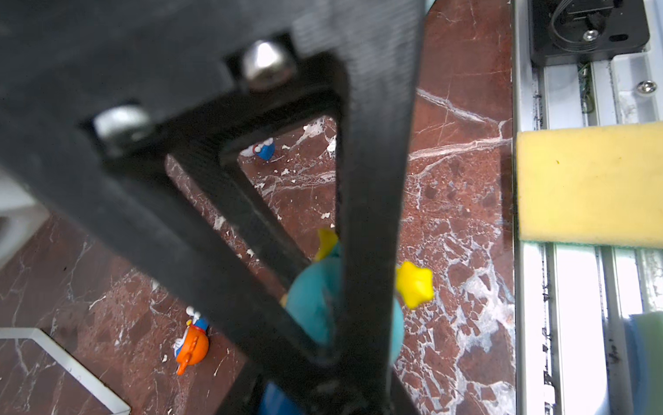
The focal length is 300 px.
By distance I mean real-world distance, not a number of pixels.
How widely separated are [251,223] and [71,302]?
417mm

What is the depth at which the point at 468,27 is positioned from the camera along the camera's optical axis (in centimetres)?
28.5

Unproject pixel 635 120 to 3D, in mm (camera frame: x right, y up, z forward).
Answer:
(209, 56, 211)

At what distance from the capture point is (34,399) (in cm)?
33.2

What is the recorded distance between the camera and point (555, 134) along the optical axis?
0.206 m

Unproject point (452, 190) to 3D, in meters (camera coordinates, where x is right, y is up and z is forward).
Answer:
(0.097, 0.013, 0.244)

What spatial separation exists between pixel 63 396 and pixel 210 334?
0.199 metres

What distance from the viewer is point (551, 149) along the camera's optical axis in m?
0.204

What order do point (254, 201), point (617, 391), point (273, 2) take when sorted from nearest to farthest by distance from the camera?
point (273, 2) < point (254, 201) < point (617, 391)

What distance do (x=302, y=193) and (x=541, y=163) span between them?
0.192 meters

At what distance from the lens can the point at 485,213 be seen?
0.231 metres

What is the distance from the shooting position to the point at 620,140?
19.1 cm

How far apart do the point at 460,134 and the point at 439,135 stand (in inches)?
0.66

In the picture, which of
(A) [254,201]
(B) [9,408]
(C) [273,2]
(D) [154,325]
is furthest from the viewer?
(B) [9,408]

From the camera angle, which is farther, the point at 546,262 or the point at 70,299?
the point at 70,299

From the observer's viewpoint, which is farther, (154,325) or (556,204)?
(154,325)

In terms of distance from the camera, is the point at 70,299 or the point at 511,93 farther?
the point at 70,299

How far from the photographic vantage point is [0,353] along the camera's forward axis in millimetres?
377

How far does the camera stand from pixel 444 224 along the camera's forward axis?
0.782 feet

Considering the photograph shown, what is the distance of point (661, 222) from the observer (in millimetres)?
174

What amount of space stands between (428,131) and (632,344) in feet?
0.599

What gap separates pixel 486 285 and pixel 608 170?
9.9 centimetres

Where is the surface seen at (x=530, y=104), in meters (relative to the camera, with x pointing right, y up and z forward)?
(0.160, 0.078, 0.243)
